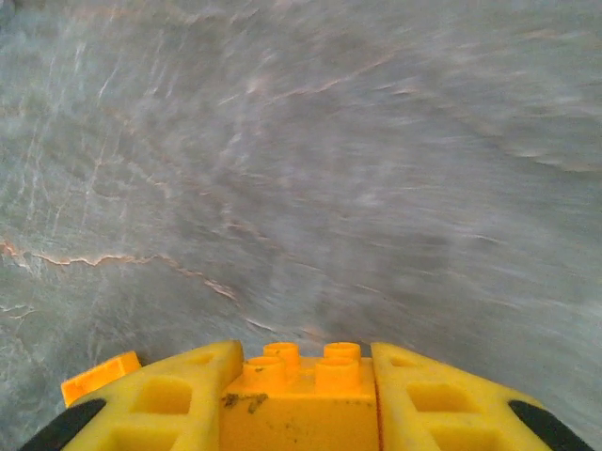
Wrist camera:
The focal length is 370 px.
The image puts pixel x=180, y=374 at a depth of 7.2cm.
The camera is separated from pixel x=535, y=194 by 12.3cm.
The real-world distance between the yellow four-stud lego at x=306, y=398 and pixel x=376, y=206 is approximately 8.2cm.
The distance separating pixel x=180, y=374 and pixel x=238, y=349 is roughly 1.9cm.
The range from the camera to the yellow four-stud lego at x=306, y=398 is 7.1cm.
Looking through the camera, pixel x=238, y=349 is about 9.0cm away.
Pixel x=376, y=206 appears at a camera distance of 13.7cm.
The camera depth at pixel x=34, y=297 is 17.6cm.
